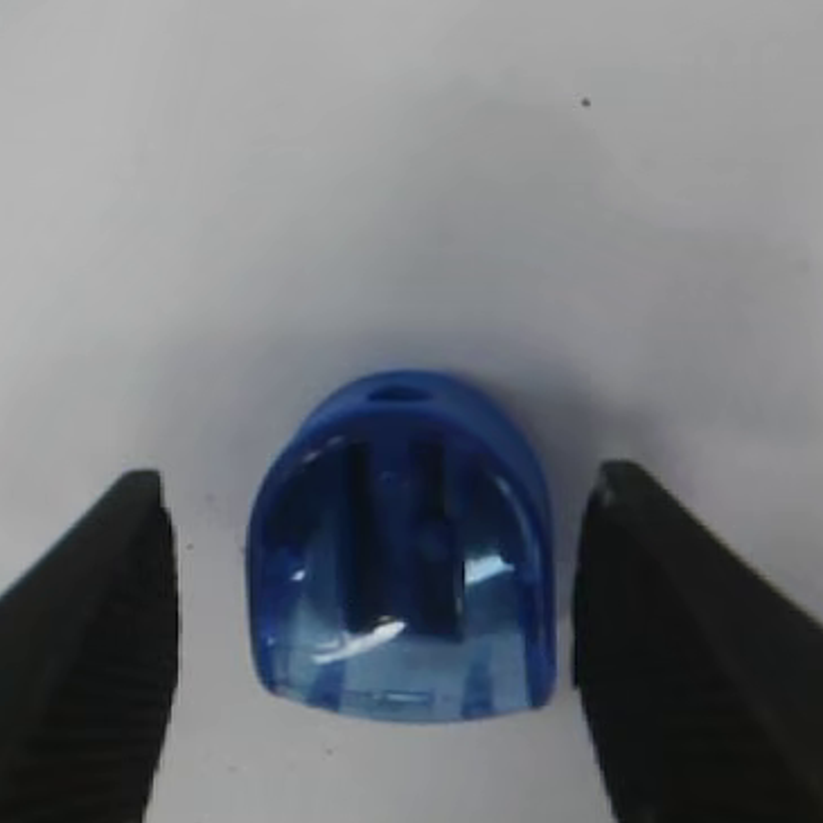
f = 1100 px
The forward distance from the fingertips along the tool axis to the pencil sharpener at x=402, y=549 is 0.5 centimeters.
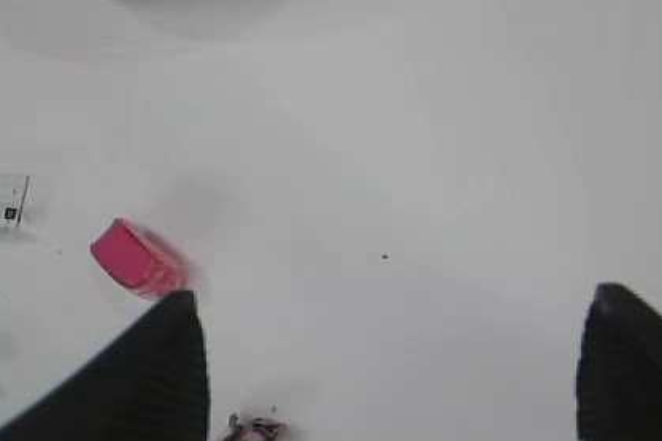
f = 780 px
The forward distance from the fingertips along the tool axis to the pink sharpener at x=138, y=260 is 18.2 centimeters.
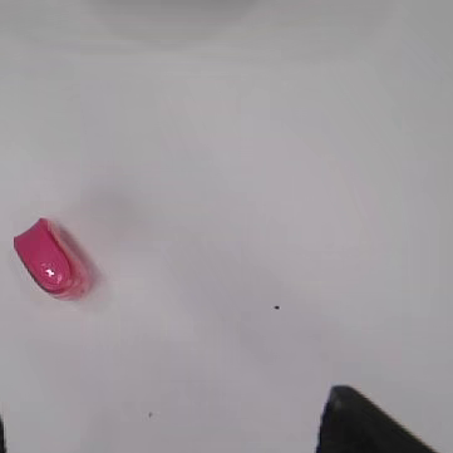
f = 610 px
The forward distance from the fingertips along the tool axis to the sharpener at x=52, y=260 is 15.3 centimeters.
